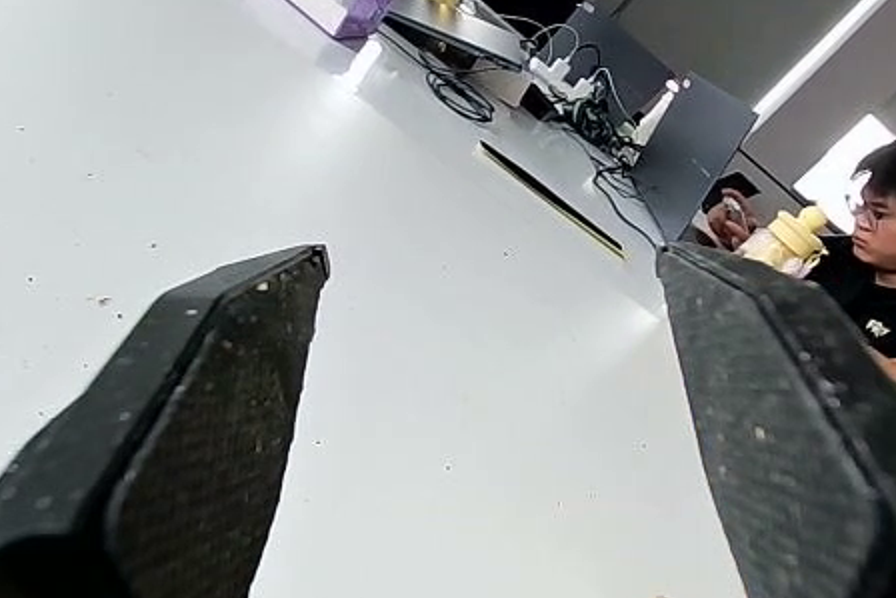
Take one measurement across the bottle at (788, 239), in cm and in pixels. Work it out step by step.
Physical size ≈ 7.7 cm
Opposite edges: (772, 223), (813, 264)
Size in the image = √((813 - 772)² + (264 - 223)²) = 58 px
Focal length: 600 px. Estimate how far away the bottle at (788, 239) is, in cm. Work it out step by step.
Depth = focal length × physical size / size in the image = 600 × 7.7 / 58 = 79.7 cm
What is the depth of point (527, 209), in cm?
60.9
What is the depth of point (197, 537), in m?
0.061
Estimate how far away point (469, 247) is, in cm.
43.5
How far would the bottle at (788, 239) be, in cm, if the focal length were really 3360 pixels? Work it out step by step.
Depth = focal length × physical size / size in the image = 3360 × 7.7 / 58 = 446.1 cm
